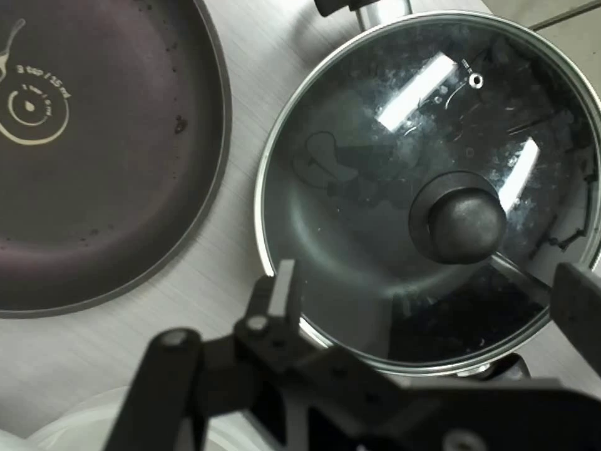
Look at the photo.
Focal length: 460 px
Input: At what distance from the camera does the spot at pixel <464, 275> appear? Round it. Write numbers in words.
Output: thirty-four centimetres
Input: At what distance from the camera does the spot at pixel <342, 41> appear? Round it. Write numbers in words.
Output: thirty-seven centimetres
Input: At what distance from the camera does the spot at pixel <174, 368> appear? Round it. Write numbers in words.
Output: ten centimetres
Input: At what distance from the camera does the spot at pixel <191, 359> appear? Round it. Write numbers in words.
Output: ten centimetres
